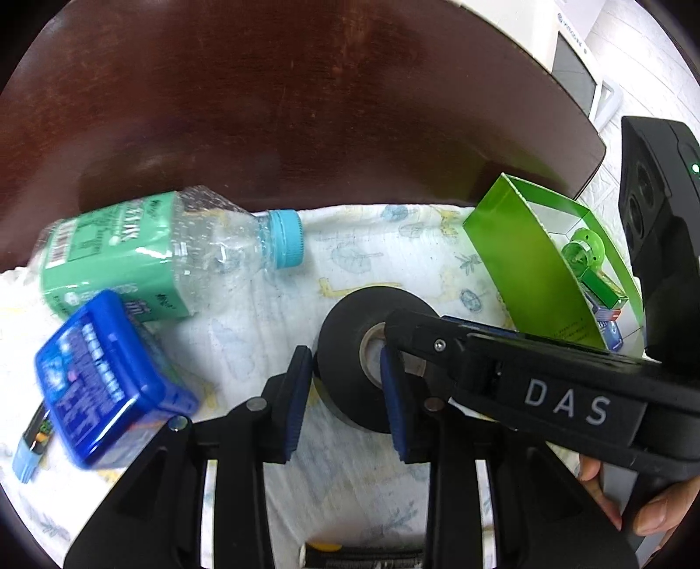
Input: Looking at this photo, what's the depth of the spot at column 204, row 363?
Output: roughly 4.4 inches
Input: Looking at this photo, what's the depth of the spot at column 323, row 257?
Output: roughly 6.5 inches
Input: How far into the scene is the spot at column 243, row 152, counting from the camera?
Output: roughly 4.4 inches
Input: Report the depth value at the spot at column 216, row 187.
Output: roughly 4.8 inches
